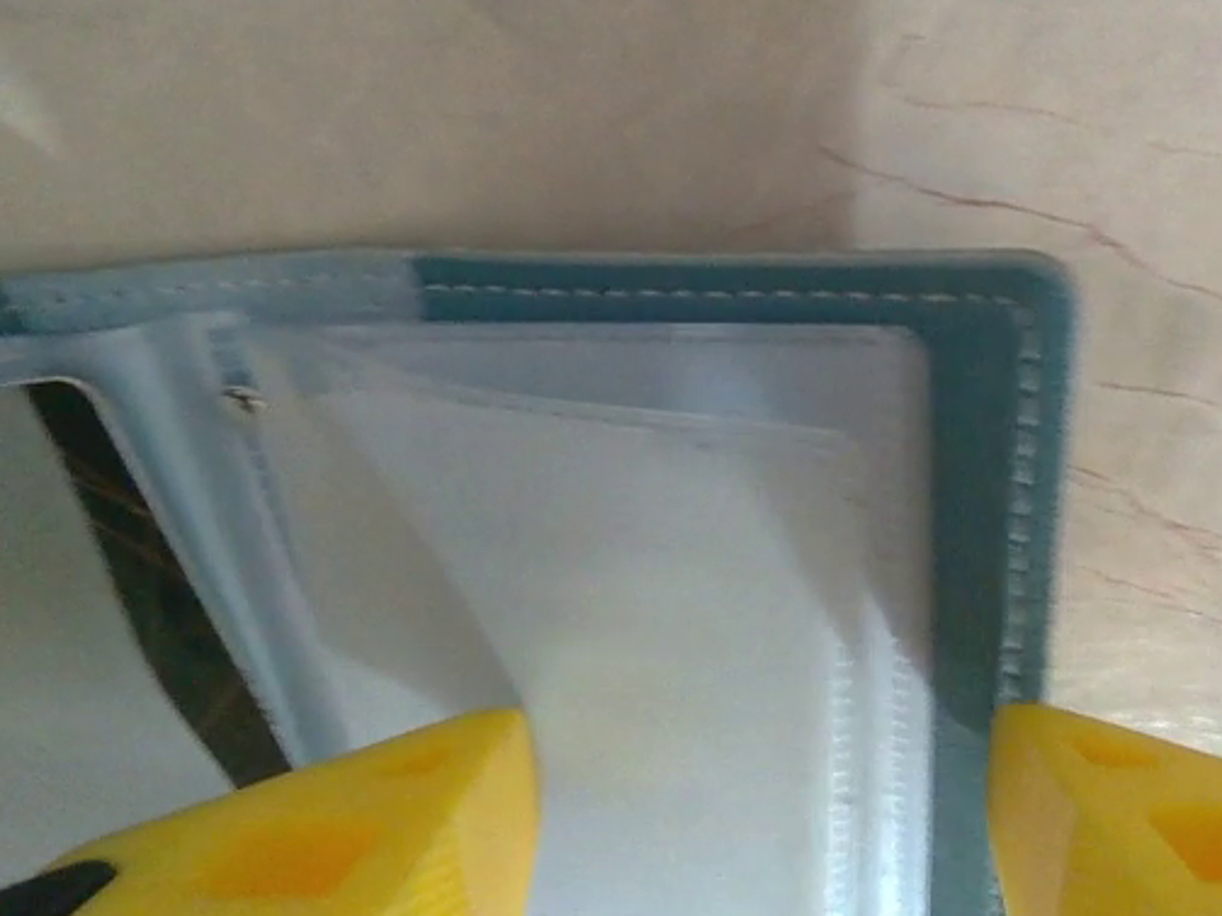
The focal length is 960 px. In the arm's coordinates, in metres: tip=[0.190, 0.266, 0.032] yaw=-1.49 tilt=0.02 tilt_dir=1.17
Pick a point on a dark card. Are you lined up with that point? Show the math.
Dark card: pixel (154, 598)
Spot straight below the gripper: (761, 641)
Error right in the image ≈ -0.067 m
Error up in the image ≈ 0.008 m
Image right, in the arm's axes = (cos(yaw), sin(yaw)) = (cos(-1.49), sin(-1.49)) = (0.081, -0.997)
Image up, in the arm's axes = (-sin(yaw), cos(yaw)) = (0.997, 0.081)
Move = error right × image right + error up × image up = -0.067 × (0.081, -0.997) + 0.008 × (0.997, 0.081) = (0.003, 0.067) m
Target = tip + move = (0.190, 0.266) + (0.003, 0.067) = (0.193, 0.333) m
Length of the move = √(0.003² + 0.067²) = 0.067 m
Lined up (within 0.02 m)? 0.067 ≥ 0.02, so no
